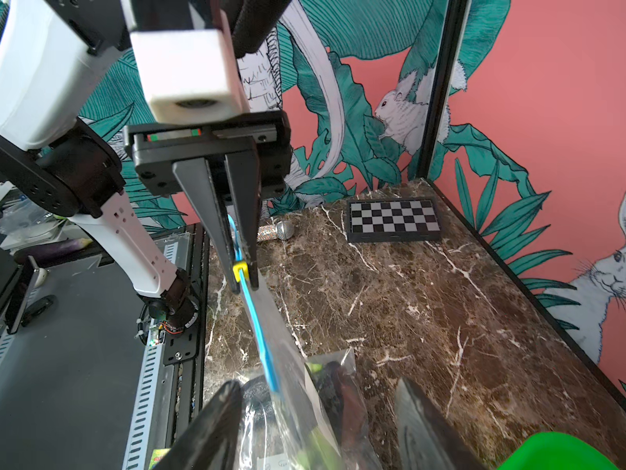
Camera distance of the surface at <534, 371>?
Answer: about 470 mm
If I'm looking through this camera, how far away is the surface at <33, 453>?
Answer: about 474 mm
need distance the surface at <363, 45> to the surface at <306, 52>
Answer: about 137 mm
